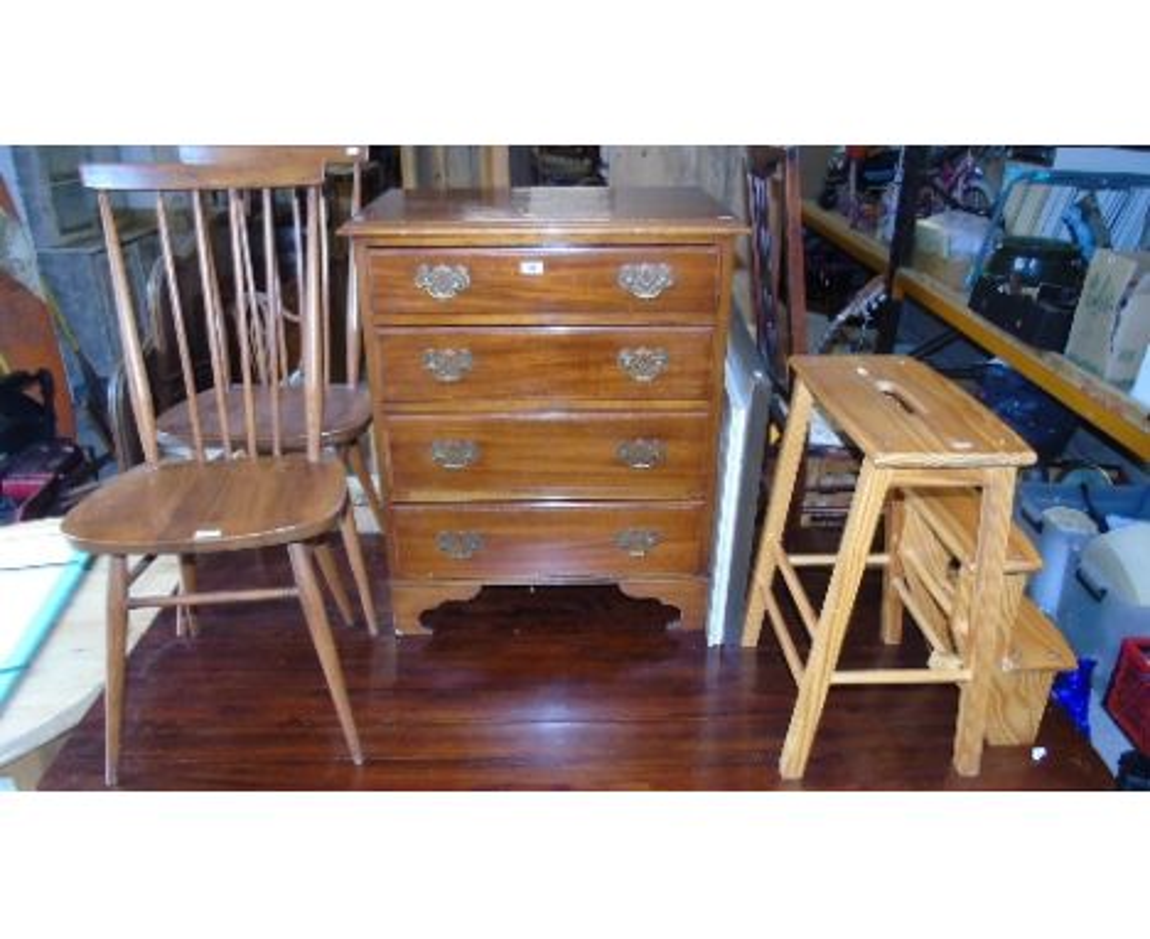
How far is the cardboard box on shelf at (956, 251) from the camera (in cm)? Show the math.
Edges: (971, 213), (947, 288)
Actual span ≈ 24.1 cm
Span in pixels = sqrt((971 - 947)^2 + (288 - 213)^2) = 79 px
Focal length ≈ 820 px
Depth = focal length * actual span / span in pixels = 820 * 24.1 / 79 = 250.2 cm
